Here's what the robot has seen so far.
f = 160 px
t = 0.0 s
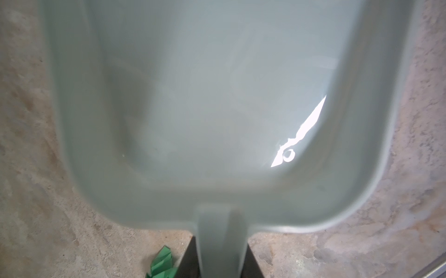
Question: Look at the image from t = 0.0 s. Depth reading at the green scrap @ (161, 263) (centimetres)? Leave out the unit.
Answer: 15.9

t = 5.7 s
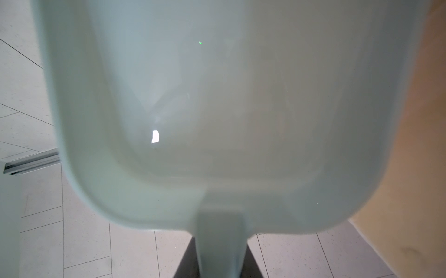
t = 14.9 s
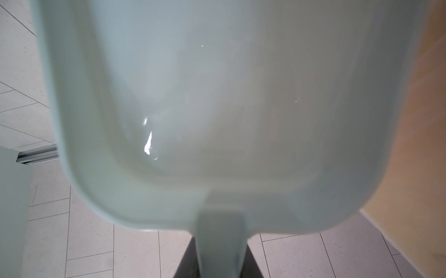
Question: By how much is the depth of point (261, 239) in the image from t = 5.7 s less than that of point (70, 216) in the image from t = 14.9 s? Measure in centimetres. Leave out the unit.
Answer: 7.5

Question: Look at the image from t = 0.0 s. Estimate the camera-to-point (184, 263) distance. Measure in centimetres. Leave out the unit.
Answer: 6.7

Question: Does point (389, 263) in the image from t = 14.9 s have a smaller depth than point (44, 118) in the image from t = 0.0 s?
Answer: no

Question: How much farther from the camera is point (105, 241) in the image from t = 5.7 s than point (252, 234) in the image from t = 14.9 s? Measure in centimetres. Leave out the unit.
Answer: 32.1

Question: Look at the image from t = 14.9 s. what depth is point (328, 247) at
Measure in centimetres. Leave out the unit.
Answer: 33.5

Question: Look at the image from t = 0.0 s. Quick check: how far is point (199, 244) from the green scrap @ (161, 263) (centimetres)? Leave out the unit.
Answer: 11.6

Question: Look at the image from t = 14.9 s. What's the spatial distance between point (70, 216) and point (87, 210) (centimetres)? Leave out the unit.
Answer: 5.0

